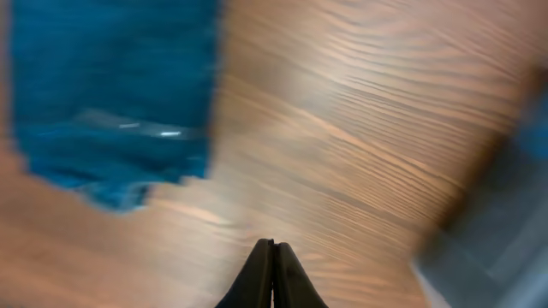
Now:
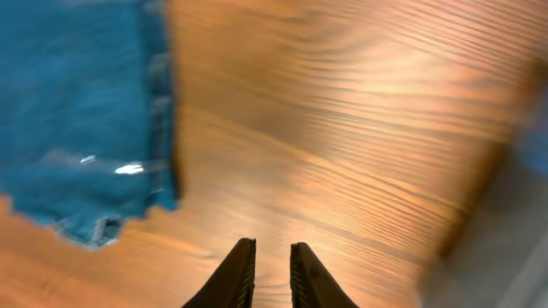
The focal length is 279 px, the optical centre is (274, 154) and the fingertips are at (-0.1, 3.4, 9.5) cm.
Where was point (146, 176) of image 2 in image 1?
[186, 143]
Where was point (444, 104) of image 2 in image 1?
[460, 95]
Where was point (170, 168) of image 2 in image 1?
[209, 136]
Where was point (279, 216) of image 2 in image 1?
[299, 186]
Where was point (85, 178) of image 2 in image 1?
[123, 141]
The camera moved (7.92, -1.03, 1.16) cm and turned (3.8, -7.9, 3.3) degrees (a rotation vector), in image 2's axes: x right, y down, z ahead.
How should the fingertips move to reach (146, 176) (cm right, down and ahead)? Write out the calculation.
Same point in image 1: (186, 143)
Lens distortion: small
Corrected for the turn = (186, 143) rotated by (-3.8, 7.9, -3.3) degrees = (227, 165)
Parallax in x = 227 − 146 = 81 px
Pixels from centre = 227 − 274 = -47 px
Depth = (focal length × move right − pixels from centre × move ahead) / parallax = (279 × 7.92 − (-47) × 1.16) / 81 = (2209.68 − (-54.52)) / 81 = 2264.2 / 81 = 28.0 cm
Right of the camera = (x − centre x) × depth / focal length = (146 − 274) × 28.0 / 279 = -12.8 cm
Down from the camera = (y − centre y) × depth / focal length = (176 − 154) × 28.0 / 279 = 2.2 cm
From the fingertips = (right, down, depth) − fingertips = (-12.8, 2.2, 28.0) − (-0.1, 3.4, 9.5) = (-12.7, -1.2, 18.5) cm
Between the fingers? no
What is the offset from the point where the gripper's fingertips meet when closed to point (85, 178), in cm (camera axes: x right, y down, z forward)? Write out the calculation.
Same point in image 1: (123, 141)
Lens distortion: small
Corrected for the turn = (123, 141) rotated by (-3.8, 7.9, -3.3) degrees = (170, 167)
Parallax in x = 170 − 85 = 85 px
Pixels from centre = 170 − 274 = -104 px
Depth = (focal length × move right − pixels from centre × move ahead) / parallax = (279 × 7.92 − (-104) × 1.16) / 85 = (2209.68 − (-120.64)) / 85 = 2330.32 / 85 = 27.4 cm
Right of the camera ≈ -18.8 cm
Down from the camera ≈ 2.3 cm
From the fingertips = (right, down, depth) − fingertips = (-18.8, 2.3, 27.4) − (-0.1, 3.4, 9.5) = (-18.7, -1.1, 17.9) cm
Between the fingers? no
